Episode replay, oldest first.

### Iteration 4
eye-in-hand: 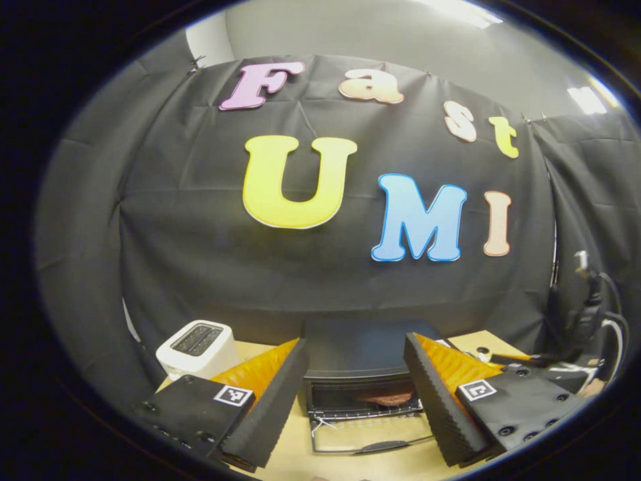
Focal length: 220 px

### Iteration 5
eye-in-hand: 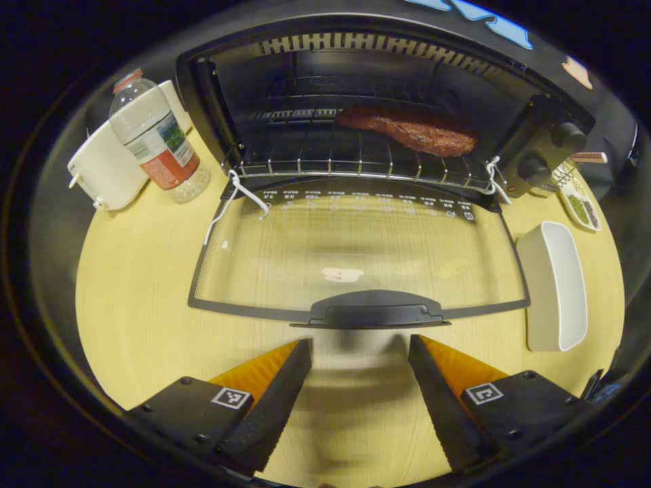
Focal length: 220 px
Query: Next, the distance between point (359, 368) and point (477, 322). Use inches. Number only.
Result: 4
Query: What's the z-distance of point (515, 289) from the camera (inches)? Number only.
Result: 6
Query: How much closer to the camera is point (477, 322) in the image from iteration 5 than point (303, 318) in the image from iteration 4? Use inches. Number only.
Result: 20
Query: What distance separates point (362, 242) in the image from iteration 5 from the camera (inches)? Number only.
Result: 7
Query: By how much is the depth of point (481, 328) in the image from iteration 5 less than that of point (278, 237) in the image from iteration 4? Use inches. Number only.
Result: 19
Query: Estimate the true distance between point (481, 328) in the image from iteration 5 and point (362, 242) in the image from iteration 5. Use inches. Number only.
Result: 6
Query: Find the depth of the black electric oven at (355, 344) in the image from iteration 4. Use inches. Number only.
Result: 16
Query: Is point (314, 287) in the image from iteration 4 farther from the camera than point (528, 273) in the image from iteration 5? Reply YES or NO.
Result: YES
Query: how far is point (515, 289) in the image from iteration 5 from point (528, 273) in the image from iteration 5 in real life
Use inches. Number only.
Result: 1
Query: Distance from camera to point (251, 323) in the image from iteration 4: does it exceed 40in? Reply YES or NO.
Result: NO
